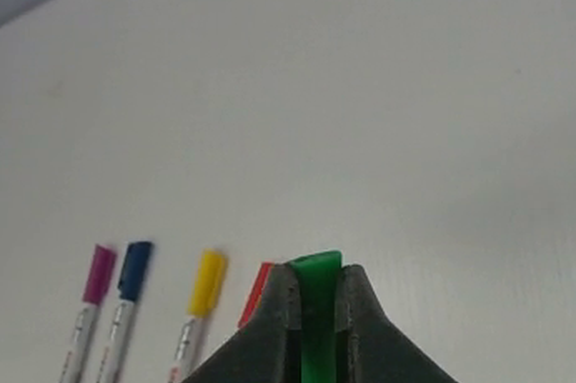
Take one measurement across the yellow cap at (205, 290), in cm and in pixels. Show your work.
Real size: about 3.9 cm
Edges: (199, 315), (216, 252)
Apparent size = sqrt((216 - 199)^2 + (315 - 252)^2) = 65 px
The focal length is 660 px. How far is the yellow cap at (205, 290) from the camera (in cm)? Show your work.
Distance = focal length * real size / apparent size = 660 * 3.9 / 65 = 39.6 cm
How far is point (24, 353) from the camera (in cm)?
47.3
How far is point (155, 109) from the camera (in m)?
0.498
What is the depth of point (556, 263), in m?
0.307
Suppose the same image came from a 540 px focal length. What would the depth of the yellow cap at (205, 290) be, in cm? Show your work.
Distance = focal length * real size / apparent size = 540 * 3.9 / 65 = 32.4 cm
